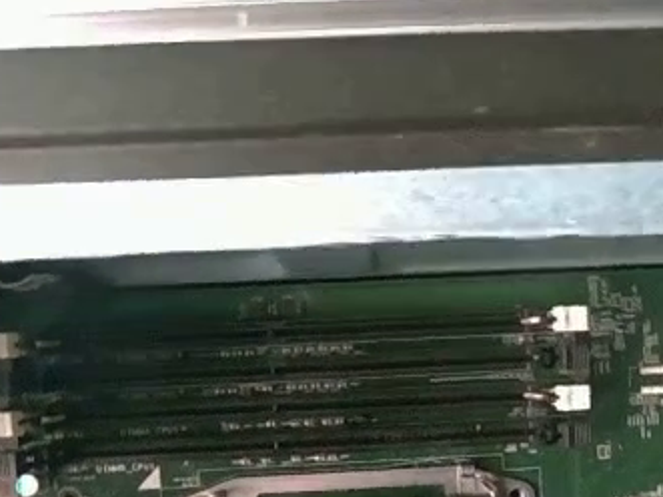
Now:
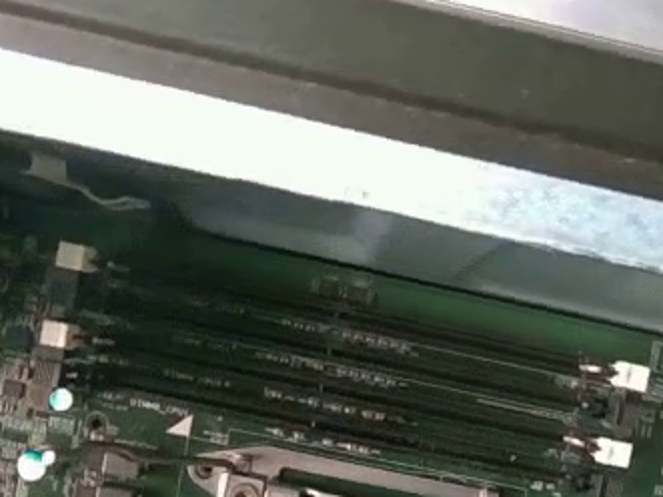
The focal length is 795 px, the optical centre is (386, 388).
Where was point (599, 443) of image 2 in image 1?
[557, 392]
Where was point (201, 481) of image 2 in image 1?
out of view
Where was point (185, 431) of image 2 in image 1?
[156, 484]
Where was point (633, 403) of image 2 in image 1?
[584, 343]
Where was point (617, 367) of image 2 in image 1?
[555, 313]
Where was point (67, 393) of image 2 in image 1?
[31, 478]
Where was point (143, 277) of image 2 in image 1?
[75, 347]
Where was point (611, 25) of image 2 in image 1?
out of view
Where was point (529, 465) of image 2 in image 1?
[497, 430]
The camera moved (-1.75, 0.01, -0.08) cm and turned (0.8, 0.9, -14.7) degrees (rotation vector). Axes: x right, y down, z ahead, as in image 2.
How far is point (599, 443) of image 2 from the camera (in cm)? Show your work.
Match in image 1: (557, 392)
Lens distortion: small
Without the rotation = (557, 392) rotated by (-0.8, -0.9, 14.7) degrees = (536, 445)
Disparity in x = 536 - 599 = -63 px
Pixels from centre = 536 - 386 = 150 px
Depth = (focal length · move right - pixels from centre · move ahead) / disparity = (795 · (-1.75) - 150 · (-0.08)) / (-63) = (-1391.25 - (-12)) / (-63) = -1379.25 / (-63) = 21.9 cm
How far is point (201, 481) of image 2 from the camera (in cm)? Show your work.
Match in image 1: out of view, so can't triangulate
Estimated depth ≈ 22.5 cm
